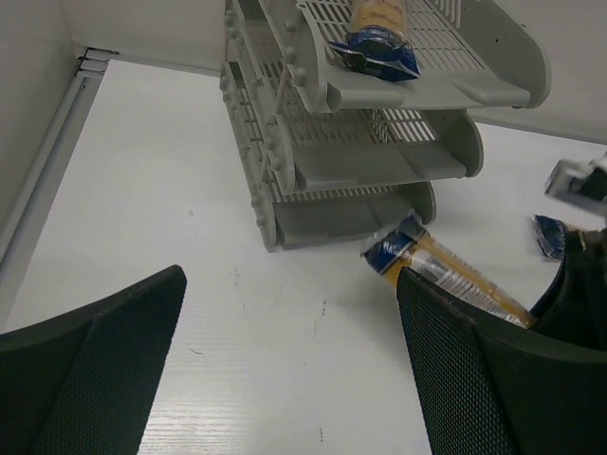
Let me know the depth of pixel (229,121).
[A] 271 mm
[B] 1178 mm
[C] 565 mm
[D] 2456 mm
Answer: C
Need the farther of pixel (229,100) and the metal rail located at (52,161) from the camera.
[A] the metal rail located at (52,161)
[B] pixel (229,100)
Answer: B
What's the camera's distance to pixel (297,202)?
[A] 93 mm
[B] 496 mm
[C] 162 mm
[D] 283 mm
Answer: B
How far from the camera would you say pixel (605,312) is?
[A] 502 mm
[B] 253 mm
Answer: B
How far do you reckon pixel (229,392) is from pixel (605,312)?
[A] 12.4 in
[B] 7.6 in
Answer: A
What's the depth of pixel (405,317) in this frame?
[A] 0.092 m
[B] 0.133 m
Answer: B
